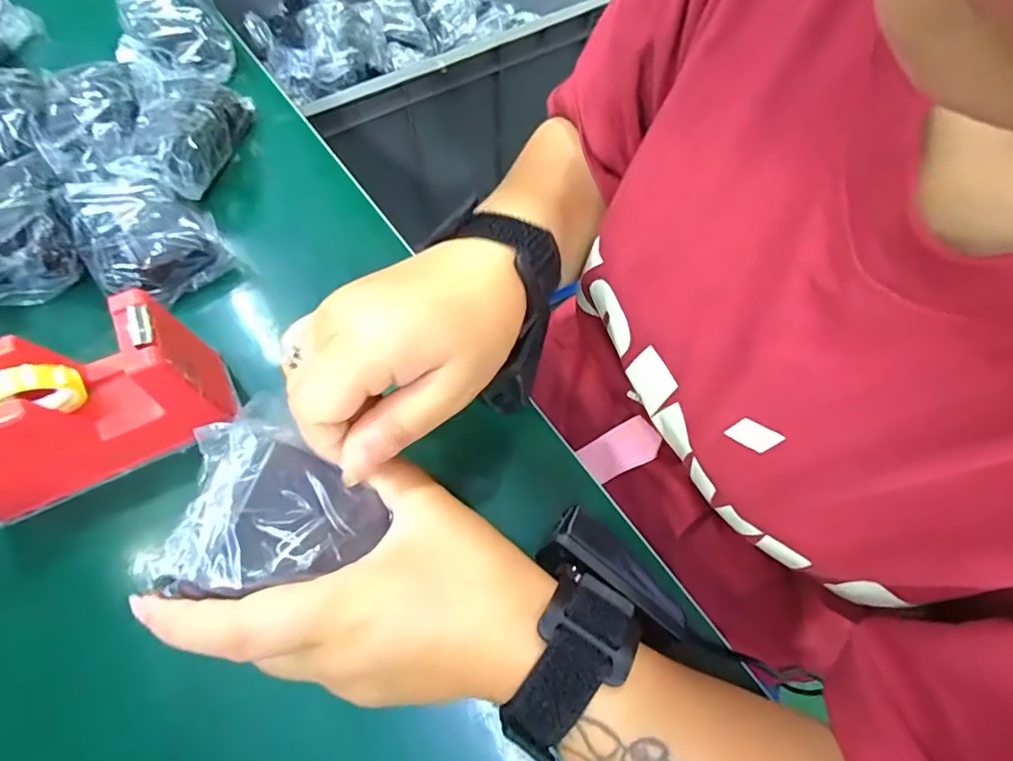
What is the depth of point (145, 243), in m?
0.317
